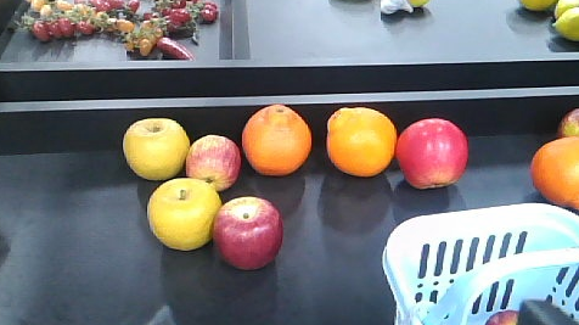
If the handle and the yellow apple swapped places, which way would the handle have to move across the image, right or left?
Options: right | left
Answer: left
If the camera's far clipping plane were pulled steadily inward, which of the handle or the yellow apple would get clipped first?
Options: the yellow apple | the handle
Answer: the yellow apple
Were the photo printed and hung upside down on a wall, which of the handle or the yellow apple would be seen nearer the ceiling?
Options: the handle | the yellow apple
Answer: the handle
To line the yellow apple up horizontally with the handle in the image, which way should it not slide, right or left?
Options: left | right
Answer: left
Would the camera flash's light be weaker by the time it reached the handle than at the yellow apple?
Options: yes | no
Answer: no
